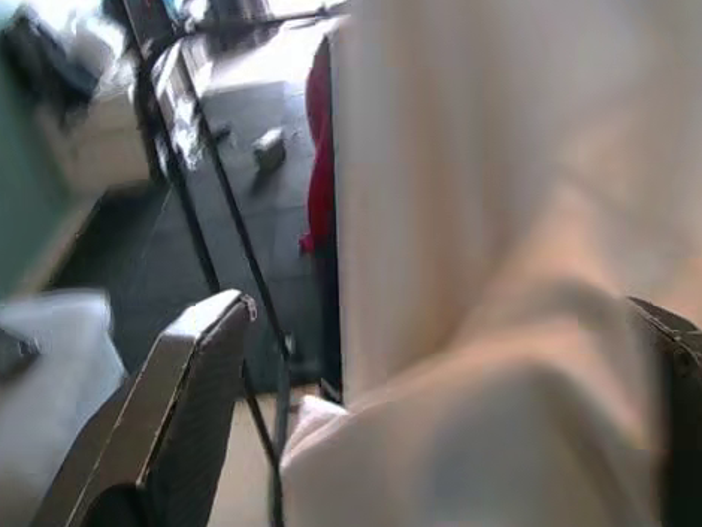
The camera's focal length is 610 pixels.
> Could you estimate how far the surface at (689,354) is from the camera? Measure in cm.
Roughly 8.0 centimeters.
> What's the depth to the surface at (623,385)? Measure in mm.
Roughly 85 millimeters from the viewpoint.
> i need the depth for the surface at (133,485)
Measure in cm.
Maybe 6.9 centimeters.
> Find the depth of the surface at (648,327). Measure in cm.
About 8.6 centimeters.
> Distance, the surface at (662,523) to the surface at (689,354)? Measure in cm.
2.5 centimeters or so.
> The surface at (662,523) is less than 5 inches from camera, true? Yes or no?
yes
